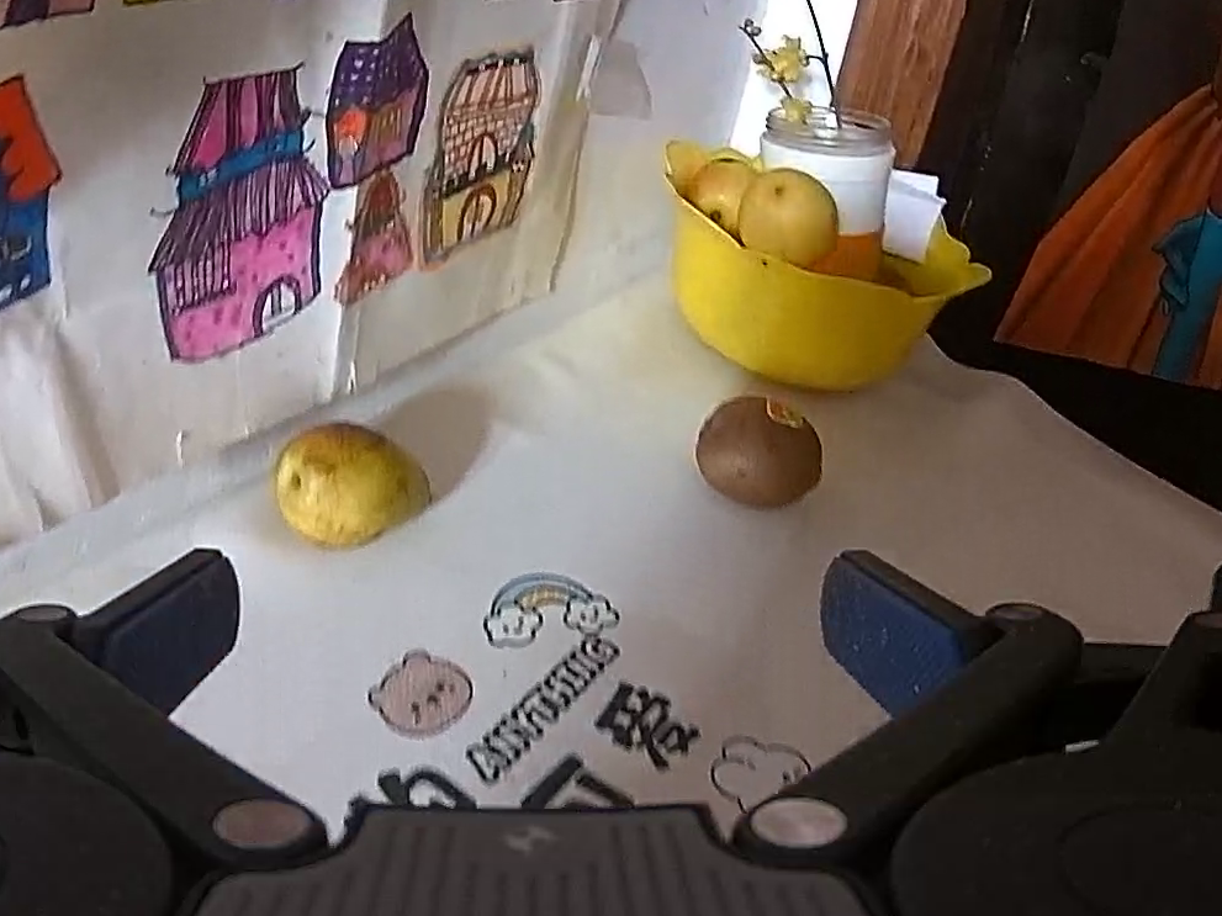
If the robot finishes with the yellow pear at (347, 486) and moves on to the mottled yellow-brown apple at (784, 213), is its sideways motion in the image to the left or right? right
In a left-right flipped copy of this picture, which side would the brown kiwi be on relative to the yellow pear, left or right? left
